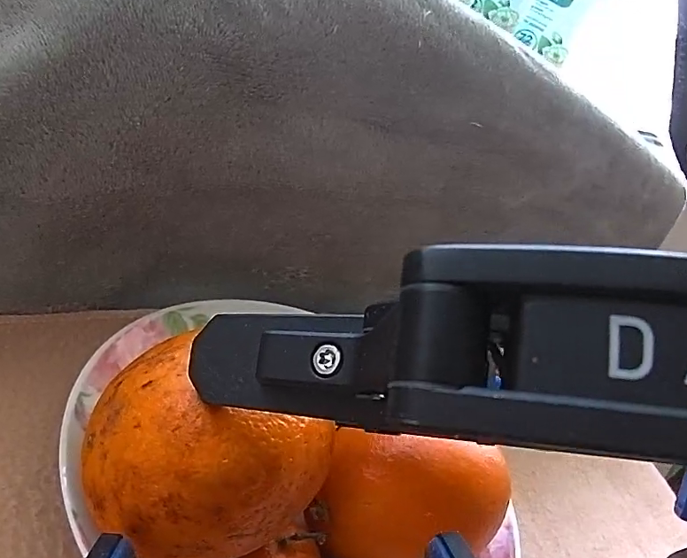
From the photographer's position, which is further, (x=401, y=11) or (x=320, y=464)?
(x=401, y=11)

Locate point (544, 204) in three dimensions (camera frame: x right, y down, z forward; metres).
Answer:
(0.122, -0.049, 0.315)

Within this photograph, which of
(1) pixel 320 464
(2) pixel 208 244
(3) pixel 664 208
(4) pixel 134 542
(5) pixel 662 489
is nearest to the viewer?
(4) pixel 134 542

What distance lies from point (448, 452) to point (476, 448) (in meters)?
0.013

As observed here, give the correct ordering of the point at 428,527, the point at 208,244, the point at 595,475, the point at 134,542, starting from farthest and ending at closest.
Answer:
1. the point at 595,475
2. the point at 208,244
3. the point at 428,527
4. the point at 134,542

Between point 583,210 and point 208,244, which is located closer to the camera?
point 208,244

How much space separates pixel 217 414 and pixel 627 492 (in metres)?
0.331

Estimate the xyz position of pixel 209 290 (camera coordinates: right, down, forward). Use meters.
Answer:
(-0.060, 0.004, 0.241)

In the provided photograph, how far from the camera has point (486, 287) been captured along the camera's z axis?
0.052 metres

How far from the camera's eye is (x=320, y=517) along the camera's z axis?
0.518 ft

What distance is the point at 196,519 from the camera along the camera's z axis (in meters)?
0.105

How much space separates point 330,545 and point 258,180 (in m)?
0.138

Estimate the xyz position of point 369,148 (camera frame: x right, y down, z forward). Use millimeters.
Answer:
(12, -57, 230)

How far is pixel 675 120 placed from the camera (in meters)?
0.135

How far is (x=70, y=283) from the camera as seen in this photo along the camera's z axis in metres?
0.193

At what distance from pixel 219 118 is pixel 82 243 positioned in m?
0.067

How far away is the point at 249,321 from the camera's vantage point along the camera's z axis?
105 mm

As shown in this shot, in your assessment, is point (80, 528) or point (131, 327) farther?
point (131, 327)

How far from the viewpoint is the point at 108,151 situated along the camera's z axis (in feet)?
0.542

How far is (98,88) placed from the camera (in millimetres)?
150

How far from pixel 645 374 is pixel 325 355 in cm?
5.2

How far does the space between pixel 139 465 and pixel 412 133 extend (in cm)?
18.4

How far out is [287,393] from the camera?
9.1 centimetres
